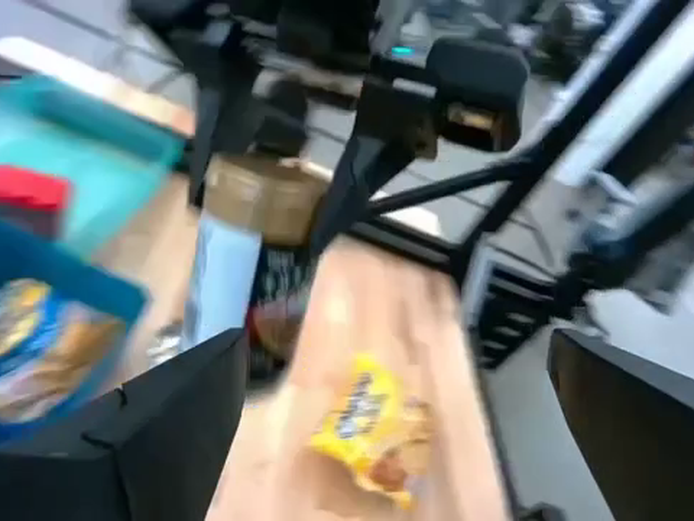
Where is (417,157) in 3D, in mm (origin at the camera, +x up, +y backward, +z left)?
(48, -219, -33)

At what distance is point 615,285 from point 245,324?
2.549ft

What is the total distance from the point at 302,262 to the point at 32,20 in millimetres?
2792

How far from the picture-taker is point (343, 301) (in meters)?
0.636

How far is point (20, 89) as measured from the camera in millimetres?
566

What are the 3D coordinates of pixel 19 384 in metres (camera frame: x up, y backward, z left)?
(-0.093, -0.357, 0.247)

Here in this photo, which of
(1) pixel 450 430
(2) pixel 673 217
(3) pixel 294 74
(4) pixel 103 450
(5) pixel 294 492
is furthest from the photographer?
(2) pixel 673 217

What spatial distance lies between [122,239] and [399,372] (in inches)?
14.42

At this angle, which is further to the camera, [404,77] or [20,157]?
[20,157]

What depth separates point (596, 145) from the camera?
370.5 centimetres

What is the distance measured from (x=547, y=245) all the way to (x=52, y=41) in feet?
9.548

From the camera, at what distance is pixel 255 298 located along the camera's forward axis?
0.202 metres

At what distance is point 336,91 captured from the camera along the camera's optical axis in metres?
0.223

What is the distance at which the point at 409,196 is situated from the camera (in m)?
0.710

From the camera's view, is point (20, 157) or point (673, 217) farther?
point (673, 217)

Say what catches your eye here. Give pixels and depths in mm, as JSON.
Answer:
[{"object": "yellow packet", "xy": [2, 340], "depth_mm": 363}]

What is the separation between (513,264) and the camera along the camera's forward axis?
897 millimetres

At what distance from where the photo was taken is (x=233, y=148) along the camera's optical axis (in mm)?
235
